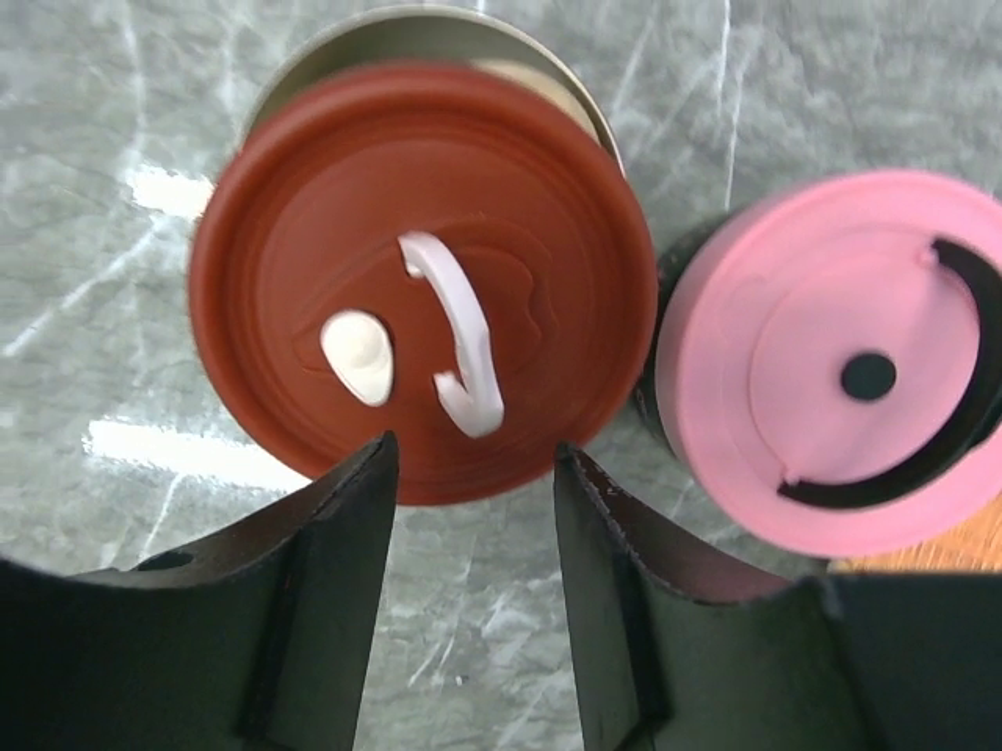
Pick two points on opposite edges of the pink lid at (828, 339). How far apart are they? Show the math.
Actual size ≈ 11.9 cm
Endpoints: (828, 180), (828, 556)
Size in pixels = 556 − 180 = 376 px
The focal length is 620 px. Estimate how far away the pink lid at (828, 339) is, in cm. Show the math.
Depth = focal length × actual size ÷ size in pixels = 620 × 11.9 ÷ 376 = 19.6 cm
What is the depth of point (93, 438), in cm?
24.3
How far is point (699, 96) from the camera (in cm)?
24.4
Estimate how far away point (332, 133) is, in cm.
13.0
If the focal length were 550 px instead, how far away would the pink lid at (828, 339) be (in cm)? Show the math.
Depth = focal length × actual size ÷ size in pixels = 550 × 11.9 ÷ 376 = 17.4 cm
